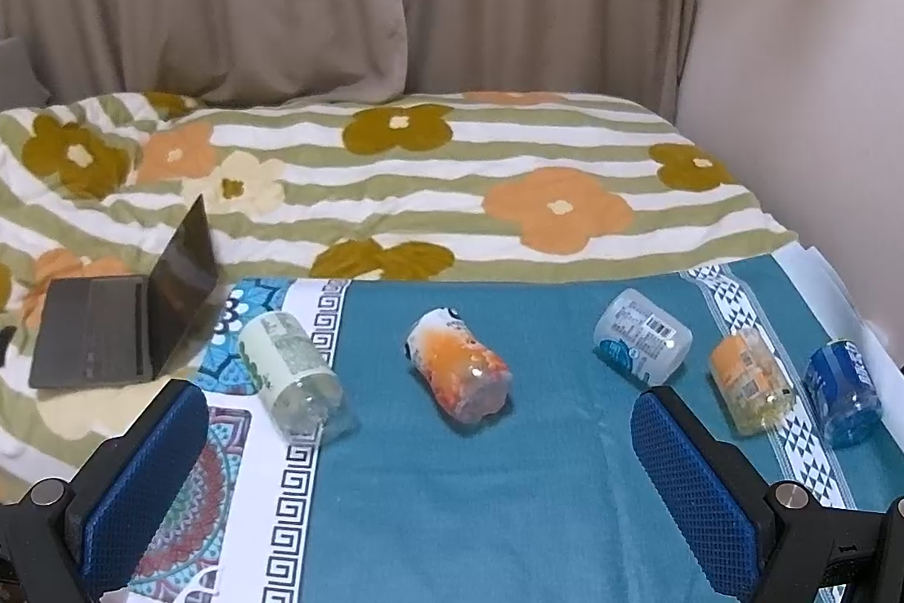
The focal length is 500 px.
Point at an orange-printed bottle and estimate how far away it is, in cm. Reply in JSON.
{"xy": [468, 377], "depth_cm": 36.9}
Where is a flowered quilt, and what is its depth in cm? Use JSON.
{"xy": [477, 185], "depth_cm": 102.2}
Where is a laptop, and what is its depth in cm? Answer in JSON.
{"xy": [105, 329], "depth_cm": 71.7}
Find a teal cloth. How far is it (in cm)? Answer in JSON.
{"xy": [509, 562], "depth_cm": 29.8}
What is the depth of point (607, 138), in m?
1.18
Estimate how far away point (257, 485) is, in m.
0.35
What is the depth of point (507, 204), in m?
0.98
